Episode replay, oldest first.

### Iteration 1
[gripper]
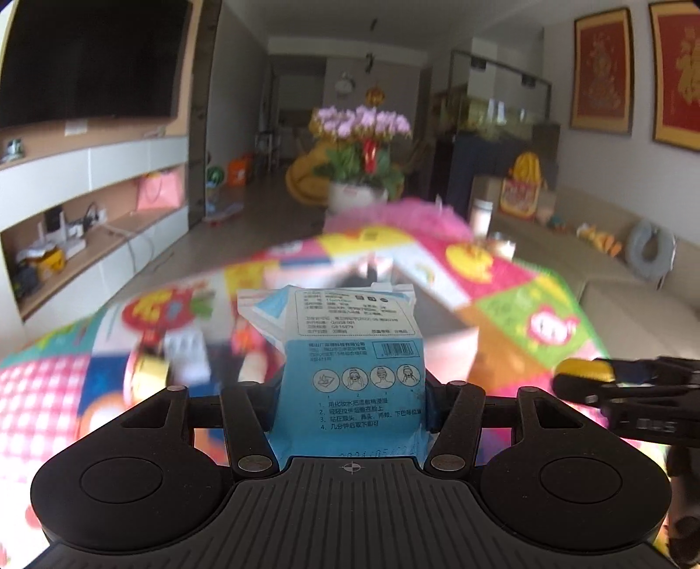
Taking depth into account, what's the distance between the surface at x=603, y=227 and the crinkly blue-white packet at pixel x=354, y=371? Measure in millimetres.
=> 2148
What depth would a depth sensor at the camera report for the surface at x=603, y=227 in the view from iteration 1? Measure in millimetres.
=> 1541

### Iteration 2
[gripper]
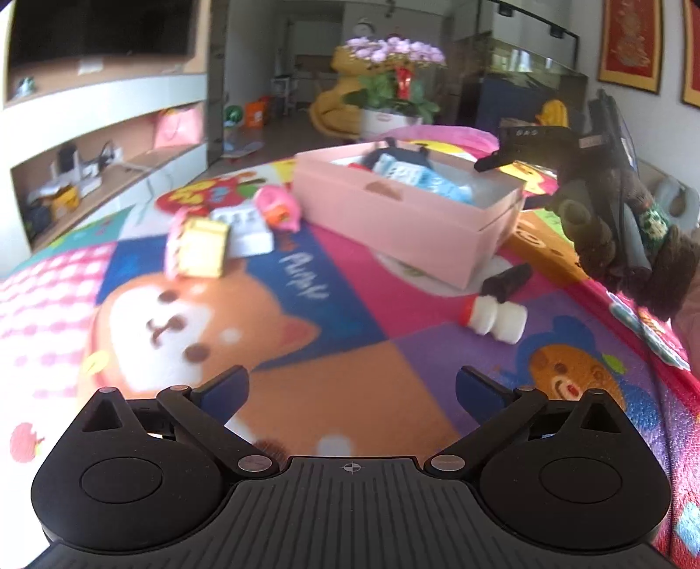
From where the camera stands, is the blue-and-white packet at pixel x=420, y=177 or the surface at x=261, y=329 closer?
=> surface at x=261, y=329
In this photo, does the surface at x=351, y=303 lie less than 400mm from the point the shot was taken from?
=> yes

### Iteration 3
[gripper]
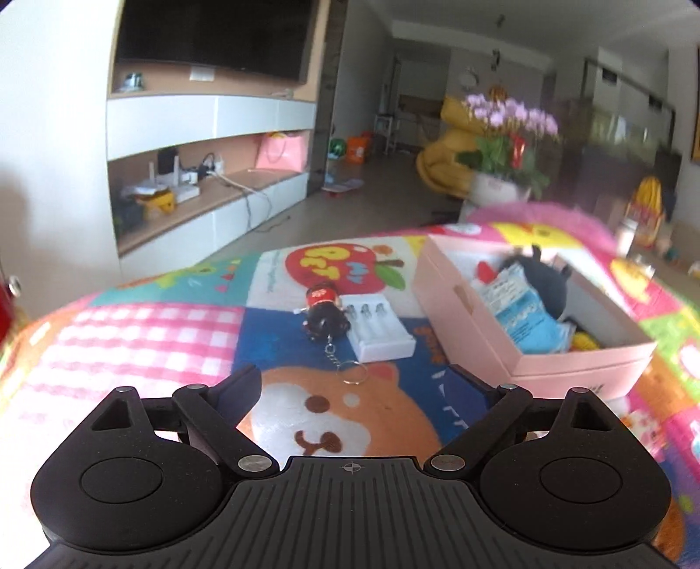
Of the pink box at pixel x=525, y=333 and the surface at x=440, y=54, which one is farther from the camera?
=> surface at x=440, y=54
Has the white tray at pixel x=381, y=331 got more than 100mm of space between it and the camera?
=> yes
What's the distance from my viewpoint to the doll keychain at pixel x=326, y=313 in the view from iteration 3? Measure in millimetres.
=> 266
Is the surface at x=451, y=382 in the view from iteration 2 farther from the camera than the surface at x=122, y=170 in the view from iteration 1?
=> no
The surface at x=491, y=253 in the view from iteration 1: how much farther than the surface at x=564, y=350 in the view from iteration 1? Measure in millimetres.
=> 246
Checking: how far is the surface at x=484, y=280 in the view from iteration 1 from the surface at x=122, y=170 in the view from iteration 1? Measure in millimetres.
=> 1704
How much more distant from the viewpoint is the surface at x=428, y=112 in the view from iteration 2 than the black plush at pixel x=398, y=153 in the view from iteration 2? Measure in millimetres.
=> 749
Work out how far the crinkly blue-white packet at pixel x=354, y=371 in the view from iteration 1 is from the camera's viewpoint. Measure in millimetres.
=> 113
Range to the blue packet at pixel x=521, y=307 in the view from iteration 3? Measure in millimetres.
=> 247
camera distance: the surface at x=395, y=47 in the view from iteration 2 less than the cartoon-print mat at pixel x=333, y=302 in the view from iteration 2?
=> no
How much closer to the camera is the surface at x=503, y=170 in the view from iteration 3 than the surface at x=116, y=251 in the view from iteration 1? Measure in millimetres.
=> 207
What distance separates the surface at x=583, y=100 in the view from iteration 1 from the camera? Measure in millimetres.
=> 1729
